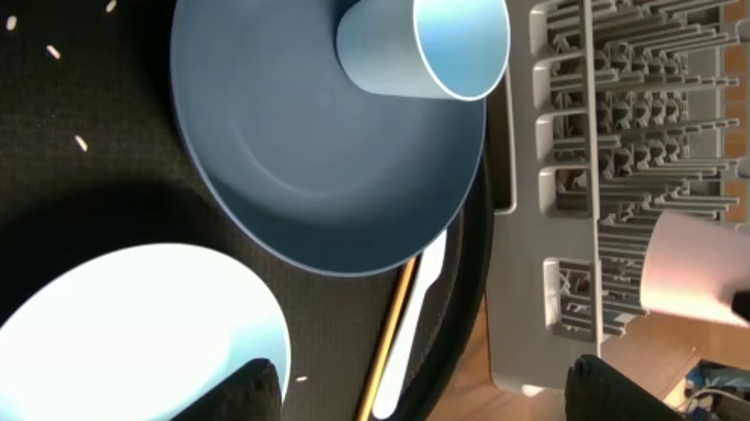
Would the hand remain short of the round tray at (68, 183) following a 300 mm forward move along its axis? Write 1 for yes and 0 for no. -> 0
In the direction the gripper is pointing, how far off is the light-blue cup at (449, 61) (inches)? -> 9.3 in
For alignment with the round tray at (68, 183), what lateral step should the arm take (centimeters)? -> left 15.4 cm
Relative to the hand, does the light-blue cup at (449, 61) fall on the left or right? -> right
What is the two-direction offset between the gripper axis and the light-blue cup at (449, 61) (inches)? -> right 0.6 in, up 0.8 in
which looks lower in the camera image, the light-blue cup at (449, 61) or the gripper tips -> the gripper tips
